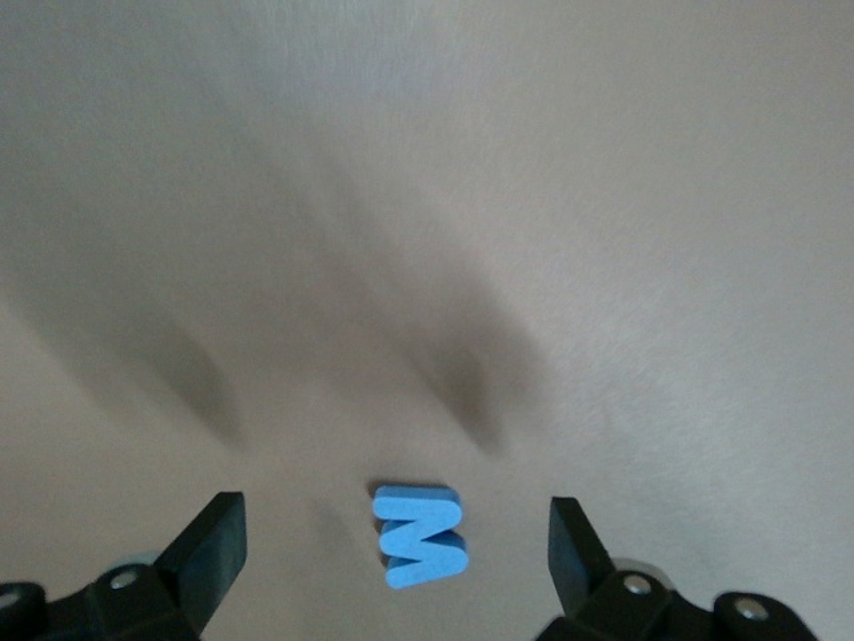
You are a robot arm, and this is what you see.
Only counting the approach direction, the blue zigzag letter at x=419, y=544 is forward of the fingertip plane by 0.8 inches.
